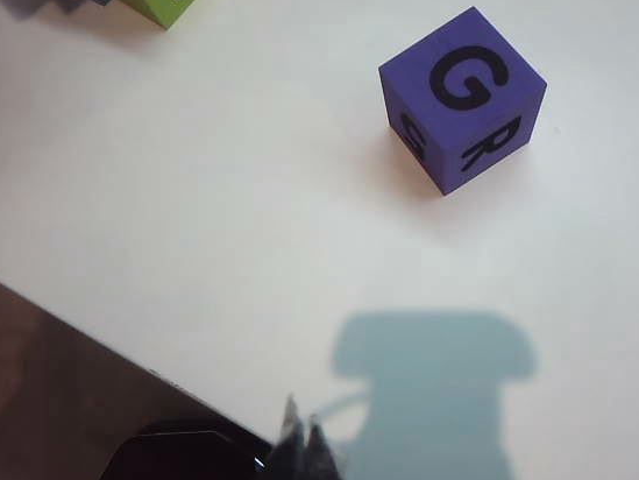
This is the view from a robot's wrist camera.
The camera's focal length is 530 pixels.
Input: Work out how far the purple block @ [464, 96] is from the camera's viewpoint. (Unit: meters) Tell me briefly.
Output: Roughly 0.217 metres from the viewpoint.
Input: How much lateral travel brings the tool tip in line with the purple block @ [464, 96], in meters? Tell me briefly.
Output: 0.051 metres right to line up with the purple block @ [464, 96].
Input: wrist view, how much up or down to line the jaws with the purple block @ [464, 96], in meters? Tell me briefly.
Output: 0.014 metres up.
